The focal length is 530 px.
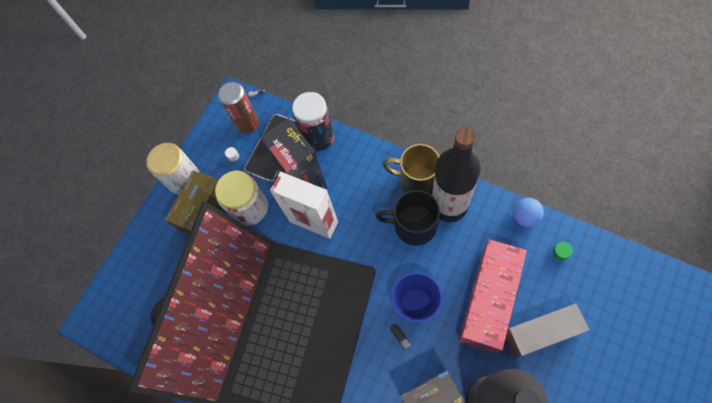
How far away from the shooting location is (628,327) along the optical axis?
3.216 ft

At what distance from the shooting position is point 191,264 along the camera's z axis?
0.91 m

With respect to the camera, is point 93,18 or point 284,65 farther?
point 93,18

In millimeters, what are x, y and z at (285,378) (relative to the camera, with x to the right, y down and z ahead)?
(-131, 327, 986)

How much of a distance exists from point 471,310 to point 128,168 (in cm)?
179.4

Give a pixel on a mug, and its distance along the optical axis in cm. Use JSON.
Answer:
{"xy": [414, 217], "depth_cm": 108.6}

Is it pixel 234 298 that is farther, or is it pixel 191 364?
pixel 234 298

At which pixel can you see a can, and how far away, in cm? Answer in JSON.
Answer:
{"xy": [170, 166], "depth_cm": 105.4}

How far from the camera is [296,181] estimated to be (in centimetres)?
94.6

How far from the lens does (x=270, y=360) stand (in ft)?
3.28

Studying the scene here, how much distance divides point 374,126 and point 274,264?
127.1 centimetres

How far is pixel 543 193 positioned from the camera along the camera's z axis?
6.780ft

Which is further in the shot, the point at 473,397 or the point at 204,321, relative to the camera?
the point at 204,321

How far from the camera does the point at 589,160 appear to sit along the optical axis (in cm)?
209.9

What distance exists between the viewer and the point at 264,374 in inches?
39.03

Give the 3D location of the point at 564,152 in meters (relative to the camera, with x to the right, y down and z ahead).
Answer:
(0.830, -0.195, 2.120)

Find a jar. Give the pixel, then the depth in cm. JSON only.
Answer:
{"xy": [241, 197], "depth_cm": 101.7}

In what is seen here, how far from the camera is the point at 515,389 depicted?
696mm

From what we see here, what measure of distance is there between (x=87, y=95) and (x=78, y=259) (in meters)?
0.78

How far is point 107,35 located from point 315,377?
2198 mm
